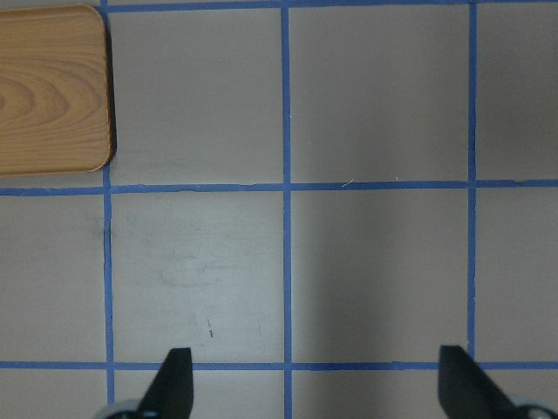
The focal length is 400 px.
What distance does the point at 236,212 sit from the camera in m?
0.534

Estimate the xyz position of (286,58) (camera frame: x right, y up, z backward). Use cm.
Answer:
(0.5, 19.7, -52.7)

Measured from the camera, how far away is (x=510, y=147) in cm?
52.1

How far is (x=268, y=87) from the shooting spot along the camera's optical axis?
52.9 cm

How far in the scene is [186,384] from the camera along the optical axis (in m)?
0.137

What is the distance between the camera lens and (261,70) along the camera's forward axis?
1.734ft

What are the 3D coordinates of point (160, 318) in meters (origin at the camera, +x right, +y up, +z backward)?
(-0.164, -0.147, -0.541)

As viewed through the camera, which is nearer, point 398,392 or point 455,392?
point 455,392

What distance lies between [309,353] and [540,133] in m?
0.416

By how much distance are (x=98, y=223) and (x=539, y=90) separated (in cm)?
60.3

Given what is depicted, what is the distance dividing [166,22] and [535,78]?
1.593 feet

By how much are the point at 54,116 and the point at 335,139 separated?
0.374m

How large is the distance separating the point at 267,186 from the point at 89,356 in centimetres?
33.4

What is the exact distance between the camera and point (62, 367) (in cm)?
54.7

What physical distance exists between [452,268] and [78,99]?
540 millimetres

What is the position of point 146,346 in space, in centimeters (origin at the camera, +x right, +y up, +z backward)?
(-18.3, -18.6, -54.3)

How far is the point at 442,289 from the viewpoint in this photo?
0.528 meters

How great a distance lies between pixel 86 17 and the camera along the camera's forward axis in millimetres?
530

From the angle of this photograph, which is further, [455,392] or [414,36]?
[414,36]

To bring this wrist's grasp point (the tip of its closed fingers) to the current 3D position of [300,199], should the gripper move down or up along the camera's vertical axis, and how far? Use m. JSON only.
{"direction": "up", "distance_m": 0.071}

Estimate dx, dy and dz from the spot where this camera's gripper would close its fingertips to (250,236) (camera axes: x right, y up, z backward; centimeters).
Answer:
(-5.4, 2.2, -37.4)

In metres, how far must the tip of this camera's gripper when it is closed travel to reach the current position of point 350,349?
0.403

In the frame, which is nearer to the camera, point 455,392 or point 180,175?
point 455,392

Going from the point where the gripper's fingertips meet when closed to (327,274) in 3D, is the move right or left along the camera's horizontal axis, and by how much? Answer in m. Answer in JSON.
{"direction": "right", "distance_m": 0.047}

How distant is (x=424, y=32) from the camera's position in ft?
1.709
